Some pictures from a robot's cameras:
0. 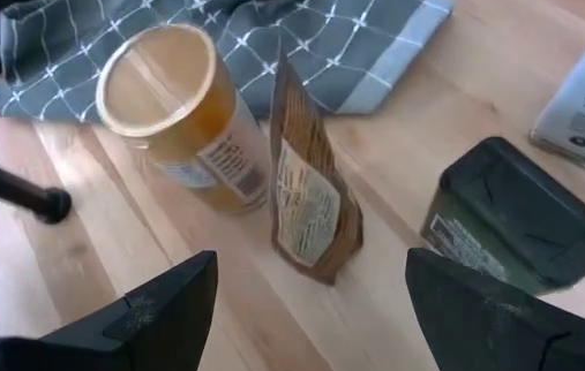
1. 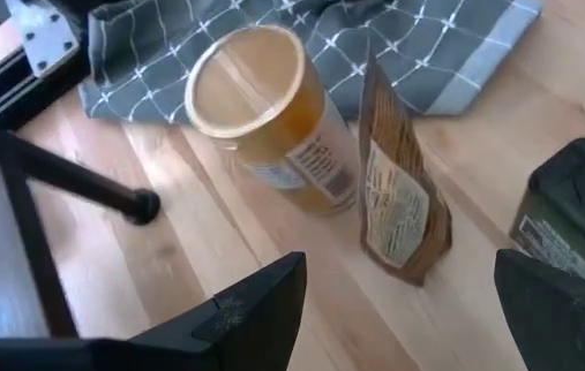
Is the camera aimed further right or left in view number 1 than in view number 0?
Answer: left
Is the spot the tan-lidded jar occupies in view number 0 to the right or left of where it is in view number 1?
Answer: left
